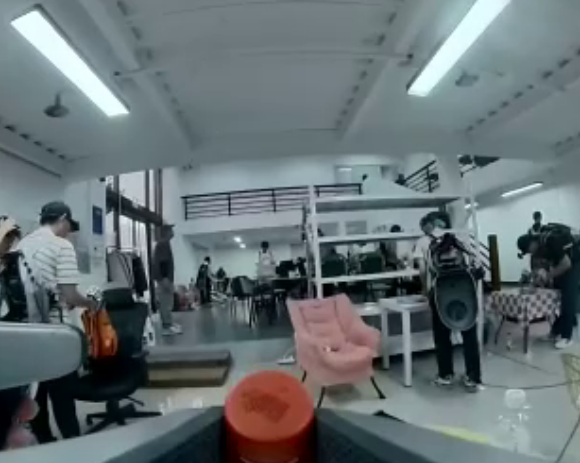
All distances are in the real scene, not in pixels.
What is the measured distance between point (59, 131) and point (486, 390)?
5.07m

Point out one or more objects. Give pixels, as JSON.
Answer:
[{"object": "small bottle", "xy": [269, 441]}]

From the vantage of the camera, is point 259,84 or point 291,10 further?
point 259,84

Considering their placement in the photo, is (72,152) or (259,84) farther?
(72,152)

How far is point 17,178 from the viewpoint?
2646mm

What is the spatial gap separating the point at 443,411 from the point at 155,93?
346.5 centimetres

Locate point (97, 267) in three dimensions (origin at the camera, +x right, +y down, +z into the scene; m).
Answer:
(-3.238, 0.532, 4.165)

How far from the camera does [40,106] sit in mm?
2199

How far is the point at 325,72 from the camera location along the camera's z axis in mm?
2545

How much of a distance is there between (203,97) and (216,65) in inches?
20.12

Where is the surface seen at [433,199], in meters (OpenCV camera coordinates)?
(1.667, -0.400, 3.188)

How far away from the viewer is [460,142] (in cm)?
374.5

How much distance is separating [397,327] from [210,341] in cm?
246.2

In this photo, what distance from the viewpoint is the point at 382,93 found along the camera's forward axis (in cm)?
289.8

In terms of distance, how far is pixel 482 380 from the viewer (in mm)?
2088

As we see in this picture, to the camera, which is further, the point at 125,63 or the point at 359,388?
the point at 359,388

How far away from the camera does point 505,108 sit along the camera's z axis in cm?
295.9

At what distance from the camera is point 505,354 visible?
257.0 cm
